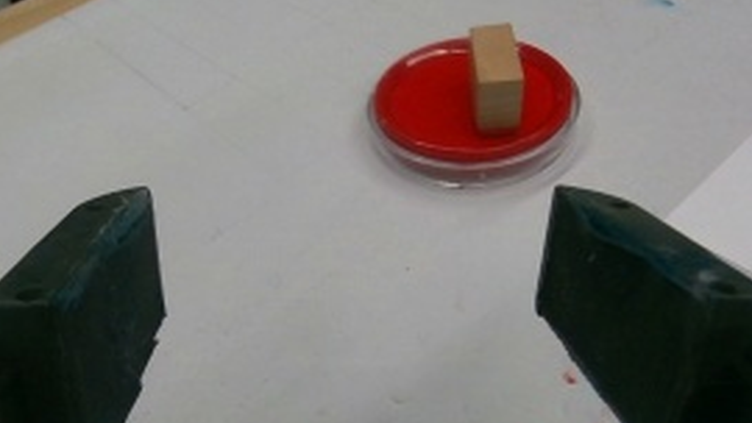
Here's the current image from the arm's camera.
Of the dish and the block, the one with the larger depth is the dish.
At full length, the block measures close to 4 centimetres.
